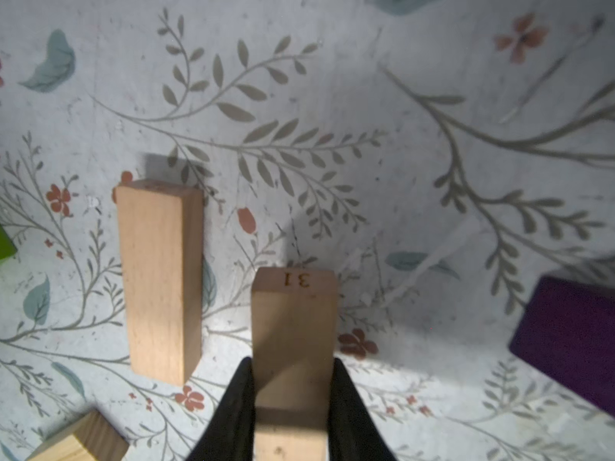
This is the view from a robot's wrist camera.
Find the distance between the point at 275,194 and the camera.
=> Maybe 9.1 centimeters.
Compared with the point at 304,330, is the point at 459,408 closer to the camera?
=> No.
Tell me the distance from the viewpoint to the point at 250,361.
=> Estimated at 8.8 centimeters.
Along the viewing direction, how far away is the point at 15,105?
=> Roughly 9.4 centimeters.
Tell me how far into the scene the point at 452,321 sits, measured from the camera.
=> Around 9.6 centimeters.
